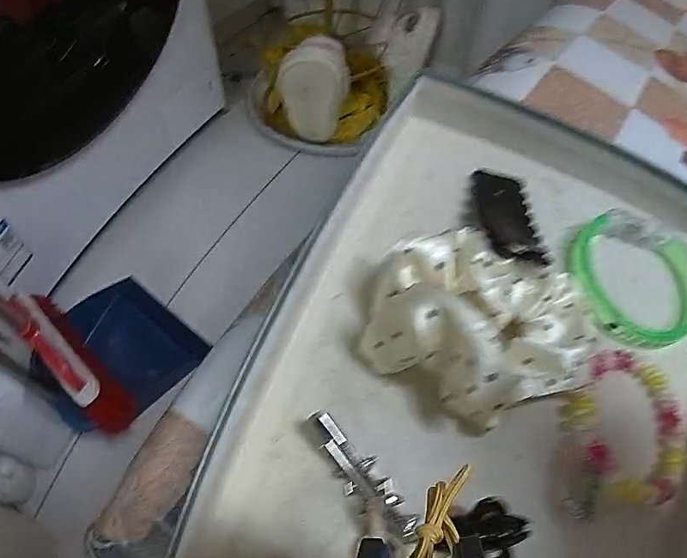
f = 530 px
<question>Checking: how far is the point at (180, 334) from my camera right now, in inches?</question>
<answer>About 33.8 in.</answer>
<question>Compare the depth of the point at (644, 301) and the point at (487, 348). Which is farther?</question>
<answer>The point at (644, 301).</answer>
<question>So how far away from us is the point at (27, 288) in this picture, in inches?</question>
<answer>About 31.7 in.</answer>
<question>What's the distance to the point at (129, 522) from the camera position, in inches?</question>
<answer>About 7.9 in.</answer>
